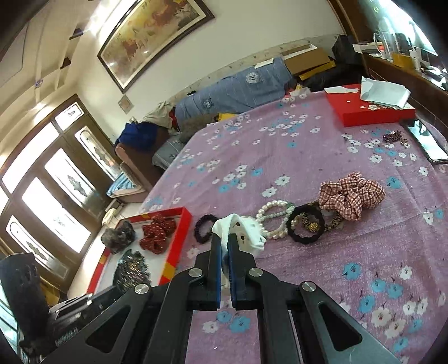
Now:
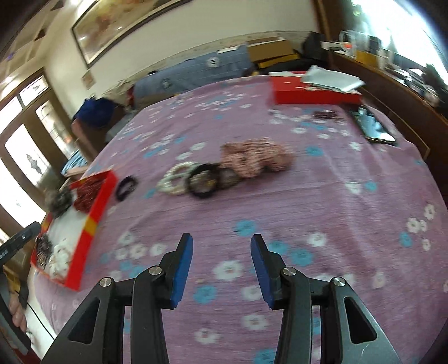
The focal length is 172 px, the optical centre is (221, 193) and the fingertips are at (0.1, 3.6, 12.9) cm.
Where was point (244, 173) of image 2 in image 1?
[349, 217]
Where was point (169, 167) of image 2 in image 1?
[256, 205]
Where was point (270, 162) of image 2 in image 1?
[369, 203]
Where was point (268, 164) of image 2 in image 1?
[367, 204]
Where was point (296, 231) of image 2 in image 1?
[390, 268]
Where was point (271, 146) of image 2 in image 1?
[365, 184]
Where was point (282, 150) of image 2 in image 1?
[378, 188]
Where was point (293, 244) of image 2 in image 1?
[389, 280]
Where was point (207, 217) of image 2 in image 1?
[316, 263]
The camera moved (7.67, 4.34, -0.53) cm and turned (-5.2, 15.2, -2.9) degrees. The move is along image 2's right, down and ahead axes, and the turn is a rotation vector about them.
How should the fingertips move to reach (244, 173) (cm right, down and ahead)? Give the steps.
In image 1: (349, 217)
Lens distortion: too large to triangulate
Depth ≈ 20.8 cm
Right of the camera = (x − centre x) × depth ÷ focal length = (244 − 221) × 20.8 ÷ 172 = 2.8 cm
Down from the camera = (y − centre y) × depth ÷ focal length = (173 − 193) × 20.8 ÷ 172 = -2.4 cm
Offset = (right, down, depth) − fingertips = (2.8, -2.4, 20.8) − (0.1, 3.6, 12.9) = (2.7, -6.0, 7.9) cm
Would closing now pinch that exact spot? no
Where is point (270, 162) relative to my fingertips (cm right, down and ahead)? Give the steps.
In image 1: (369, 203)
Lens distortion: too large to triangulate
Depth ≈ 20.7 cm
Right of the camera ≈ 6.2 cm
Down from the camera ≈ -3.8 cm
Offset = (right, down, depth) − fingertips = (6.2, -3.8, 20.7) − (0.1, 3.6, 12.9) = (6.1, -7.4, 7.8) cm
Would closing now pinch that exact spot? no
